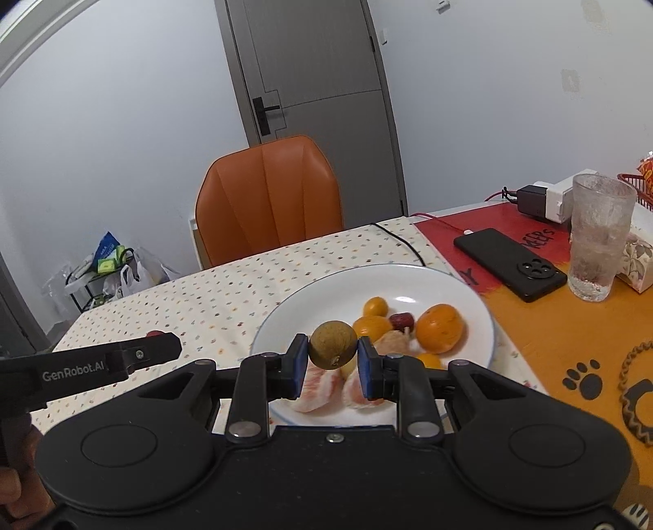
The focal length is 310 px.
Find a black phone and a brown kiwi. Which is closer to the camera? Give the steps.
Black phone: pixel (531, 277), depth ≈ 29.8 cm
Brown kiwi: pixel (332, 345), depth ≈ 12.7 cm
Depths: 12.7 < 29.8
Closer: brown kiwi
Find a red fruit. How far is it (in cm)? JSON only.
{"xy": [400, 321], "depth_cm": 26.5}
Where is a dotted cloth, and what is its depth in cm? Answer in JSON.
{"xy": [216, 310], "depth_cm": 40.2}
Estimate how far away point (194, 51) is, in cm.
133.2
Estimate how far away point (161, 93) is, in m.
1.412
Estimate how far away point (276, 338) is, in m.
0.284
